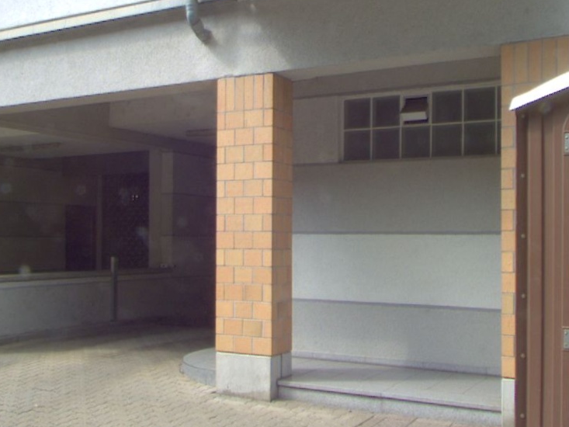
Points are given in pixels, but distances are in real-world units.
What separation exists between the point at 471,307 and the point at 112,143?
23.1ft

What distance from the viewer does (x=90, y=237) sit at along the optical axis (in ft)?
58.3

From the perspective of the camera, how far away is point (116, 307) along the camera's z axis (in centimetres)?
1151

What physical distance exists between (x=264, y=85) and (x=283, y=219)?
3.80 ft

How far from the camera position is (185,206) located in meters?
13.2

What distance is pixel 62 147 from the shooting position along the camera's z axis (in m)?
14.0

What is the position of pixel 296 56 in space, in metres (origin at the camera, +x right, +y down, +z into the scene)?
(0.10, -1.32, 6.66)

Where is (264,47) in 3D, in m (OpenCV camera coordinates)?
(-0.18, -1.43, 6.83)

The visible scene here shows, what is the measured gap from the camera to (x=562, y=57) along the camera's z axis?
18.3ft

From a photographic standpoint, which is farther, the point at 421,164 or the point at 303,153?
the point at 303,153

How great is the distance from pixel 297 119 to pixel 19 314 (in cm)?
477

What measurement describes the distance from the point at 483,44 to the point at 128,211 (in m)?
12.2

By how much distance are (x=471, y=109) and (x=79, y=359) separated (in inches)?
192

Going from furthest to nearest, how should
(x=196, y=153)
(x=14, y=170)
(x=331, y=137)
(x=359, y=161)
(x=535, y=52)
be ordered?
(x=14, y=170)
(x=196, y=153)
(x=359, y=161)
(x=331, y=137)
(x=535, y=52)

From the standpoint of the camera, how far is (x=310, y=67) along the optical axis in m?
6.58

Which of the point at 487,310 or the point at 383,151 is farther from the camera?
the point at 383,151

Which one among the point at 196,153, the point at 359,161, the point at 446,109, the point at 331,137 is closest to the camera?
the point at 446,109

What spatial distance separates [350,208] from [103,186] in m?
9.59

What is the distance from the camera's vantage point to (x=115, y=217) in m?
18.2

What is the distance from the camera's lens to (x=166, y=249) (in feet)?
42.4

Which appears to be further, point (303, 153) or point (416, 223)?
point (303, 153)

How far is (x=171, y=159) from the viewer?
1294 centimetres

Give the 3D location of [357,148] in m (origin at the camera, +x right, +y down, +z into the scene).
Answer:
(0.80, -0.69, 8.47)
